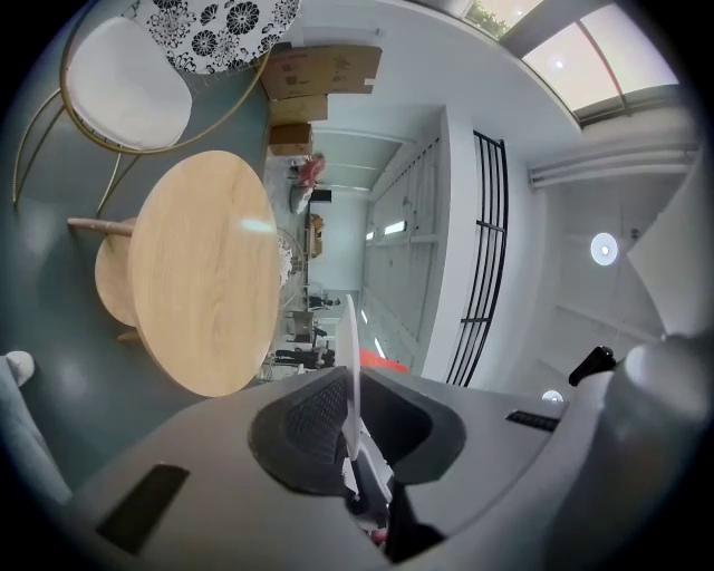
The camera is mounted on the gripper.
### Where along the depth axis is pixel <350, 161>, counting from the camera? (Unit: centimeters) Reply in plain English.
That's 374 centimeters.

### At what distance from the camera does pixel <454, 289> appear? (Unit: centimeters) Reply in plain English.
It's about 197 centimeters away.

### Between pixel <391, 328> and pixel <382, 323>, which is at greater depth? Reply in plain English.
That would be pixel <382, 323>.

